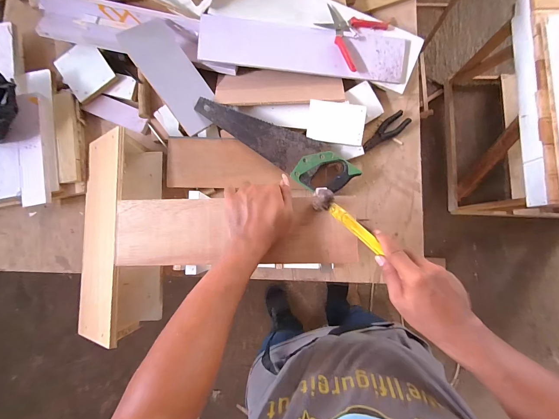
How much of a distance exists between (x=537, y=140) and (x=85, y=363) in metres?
2.363

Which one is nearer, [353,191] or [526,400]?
[526,400]

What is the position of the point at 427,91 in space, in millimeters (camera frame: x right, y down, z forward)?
(820, -653, 1505)

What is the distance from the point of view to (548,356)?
1291 mm

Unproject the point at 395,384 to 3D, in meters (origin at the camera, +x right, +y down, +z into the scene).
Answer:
(0.142, 0.214, 0.331)

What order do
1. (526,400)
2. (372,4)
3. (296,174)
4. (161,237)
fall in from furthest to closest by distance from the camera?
(372,4)
(296,174)
(161,237)
(526,400)

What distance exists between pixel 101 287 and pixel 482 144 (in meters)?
1.847

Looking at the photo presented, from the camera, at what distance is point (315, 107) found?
689 millimetres

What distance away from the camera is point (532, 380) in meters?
0.291

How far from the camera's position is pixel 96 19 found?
2.337ft

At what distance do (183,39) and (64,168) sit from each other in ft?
1.541

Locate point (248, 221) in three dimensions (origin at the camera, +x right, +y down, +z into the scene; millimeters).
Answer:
(-47, 18, 413)

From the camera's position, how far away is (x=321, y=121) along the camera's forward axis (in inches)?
27.22

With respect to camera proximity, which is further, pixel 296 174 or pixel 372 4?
pixel 372 4

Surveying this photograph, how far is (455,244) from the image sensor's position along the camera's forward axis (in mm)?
1413

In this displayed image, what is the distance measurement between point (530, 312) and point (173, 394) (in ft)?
5.904

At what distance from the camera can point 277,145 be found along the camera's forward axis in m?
0.701

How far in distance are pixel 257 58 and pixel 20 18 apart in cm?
72.0

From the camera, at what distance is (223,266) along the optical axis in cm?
36.6

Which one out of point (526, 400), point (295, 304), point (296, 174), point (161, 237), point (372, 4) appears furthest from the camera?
point (295, 304)

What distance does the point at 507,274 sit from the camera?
4.496 feet

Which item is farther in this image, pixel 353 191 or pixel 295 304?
pixel 295 304

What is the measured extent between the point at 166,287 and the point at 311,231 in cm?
47.2
